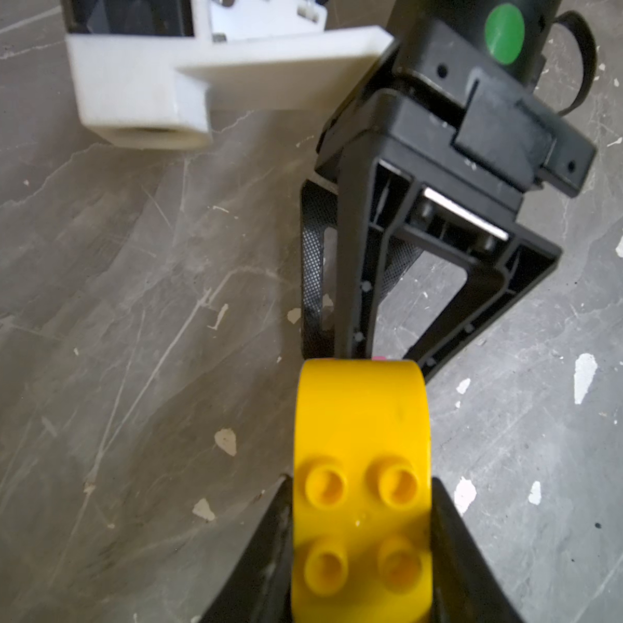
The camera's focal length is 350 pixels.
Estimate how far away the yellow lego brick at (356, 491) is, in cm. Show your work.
Real size: about 3.0 cm
Edge pixels: (293, 491), (431, 491)
Size in pixels = 431 - 293 = 138 px
Depth = focal length * real size / size in pixels = 350 * 3.0 / 138 = 7.6 cm
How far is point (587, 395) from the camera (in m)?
0.188
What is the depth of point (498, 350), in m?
0.189
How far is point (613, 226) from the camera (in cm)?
20.9
